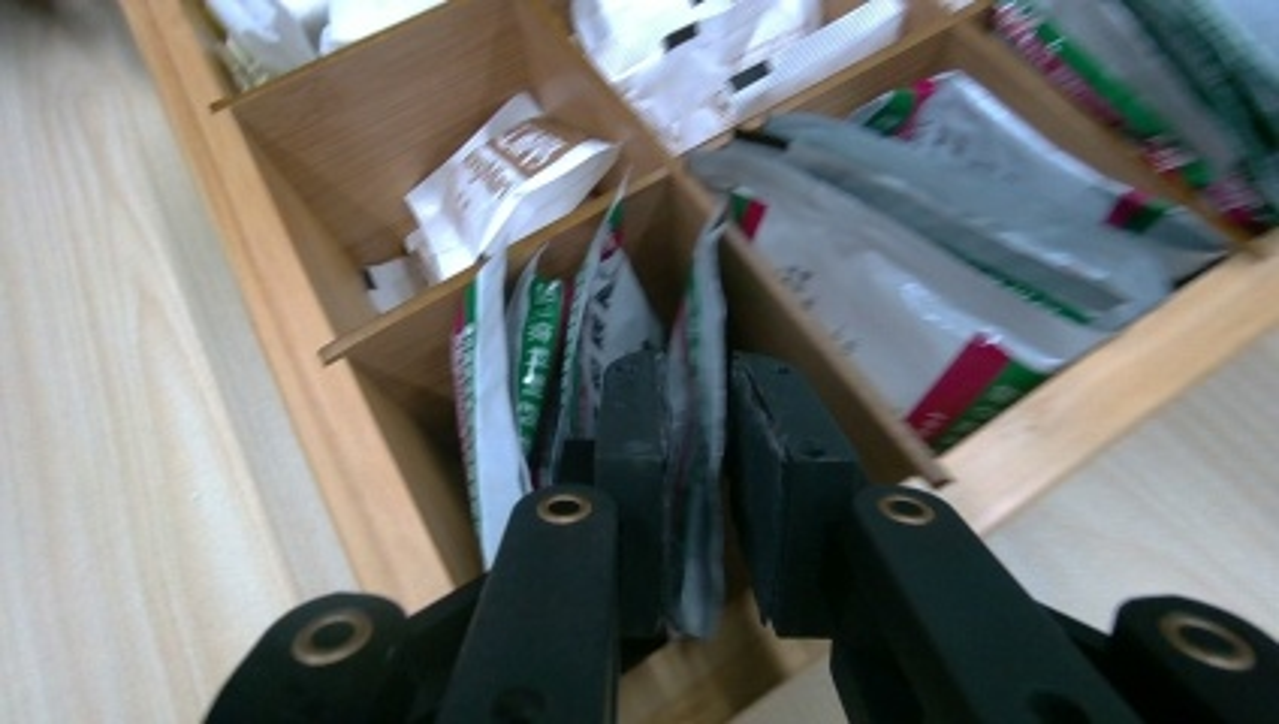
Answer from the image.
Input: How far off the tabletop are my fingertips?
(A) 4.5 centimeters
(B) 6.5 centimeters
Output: B
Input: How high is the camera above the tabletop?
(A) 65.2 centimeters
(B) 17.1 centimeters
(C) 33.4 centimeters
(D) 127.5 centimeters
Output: B
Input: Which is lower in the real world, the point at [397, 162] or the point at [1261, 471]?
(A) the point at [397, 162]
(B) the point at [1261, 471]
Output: B
